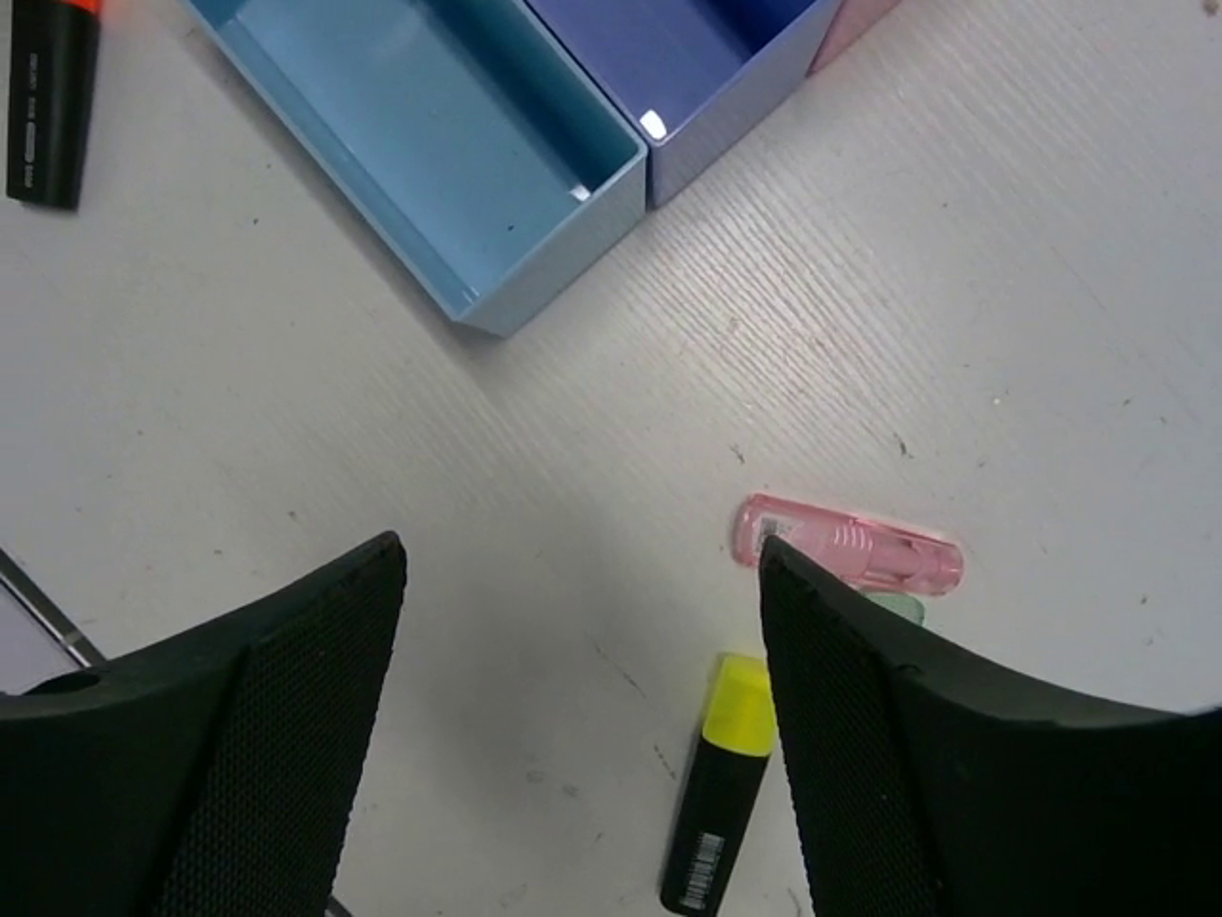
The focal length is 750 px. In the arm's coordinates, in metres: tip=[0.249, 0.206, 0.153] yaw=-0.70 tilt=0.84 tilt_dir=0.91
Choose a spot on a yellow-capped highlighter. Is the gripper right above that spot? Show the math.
Yellow-capped highlighter: pixel (736, 744)
Where the gripper would land: (614, 496)
Error right in the image ~ 0.047 m
Error up in the image ~ -0.093 m
Image right, in the arm's axes = (cos(yaw), sin(yaw)) = (cos(-0.70), sin(-0.70)) = (0.765, -0.644)
Image up, in the arm's axes = (-sin(yaw), cos(yaw)) = (0.644, 0.765)
Move = error right * image right + error up * image up = 0.047 * (0.765, -0.644) + (-0.093) * (0.644, 0.765) = (-0.024, -0.101) m
Target = tip + move = (0.249, 0.206) + (-0.024, -0.101) = (0.225, 0.105) m
Length of the move = sqrt((-0.024)**2 + (-0.101)**2) = 0.104 m
Lined up (within 0.02 m)? 0.104 >= 0.02, so no
